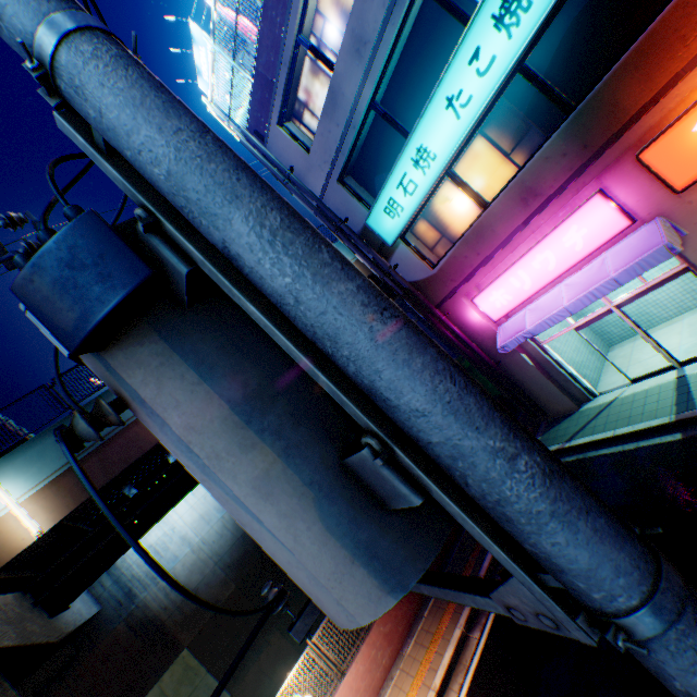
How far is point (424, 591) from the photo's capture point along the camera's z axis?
5.36 ft

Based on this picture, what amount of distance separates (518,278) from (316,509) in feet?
35.9

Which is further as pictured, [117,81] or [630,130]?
[630,130]

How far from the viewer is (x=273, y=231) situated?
30.1 inches

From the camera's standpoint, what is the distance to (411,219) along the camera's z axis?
11.3m

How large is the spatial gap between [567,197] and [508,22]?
3.90 meters

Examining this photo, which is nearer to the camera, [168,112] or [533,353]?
[168,112]

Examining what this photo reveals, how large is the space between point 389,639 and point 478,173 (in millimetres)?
13251

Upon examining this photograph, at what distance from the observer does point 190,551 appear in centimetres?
1786

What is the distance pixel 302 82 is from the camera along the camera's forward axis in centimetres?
1161

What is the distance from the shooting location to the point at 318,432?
1197 mm

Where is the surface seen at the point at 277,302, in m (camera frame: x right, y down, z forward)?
(-0.17, -0.11, 0.81)

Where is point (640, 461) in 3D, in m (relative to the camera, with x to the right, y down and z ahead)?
(7.06, 2.72, 8.41)

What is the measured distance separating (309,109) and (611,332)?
1346 centimetres

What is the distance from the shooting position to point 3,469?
395 inches

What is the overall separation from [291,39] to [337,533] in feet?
44.4

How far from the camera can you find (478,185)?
399 inches

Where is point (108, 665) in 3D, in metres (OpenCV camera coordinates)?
(-10.40, 13.75, 15.09)

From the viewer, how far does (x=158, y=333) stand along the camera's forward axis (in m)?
1.20

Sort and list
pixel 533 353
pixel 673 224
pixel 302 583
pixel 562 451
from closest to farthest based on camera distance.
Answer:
pixel 302 583, pixel 673 224, pixel 562 451, pixel 533 353

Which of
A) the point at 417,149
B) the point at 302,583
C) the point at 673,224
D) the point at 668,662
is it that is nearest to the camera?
the point at 668,662

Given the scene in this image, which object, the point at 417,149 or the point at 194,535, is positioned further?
the point at 194,535

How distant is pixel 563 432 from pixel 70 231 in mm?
13290
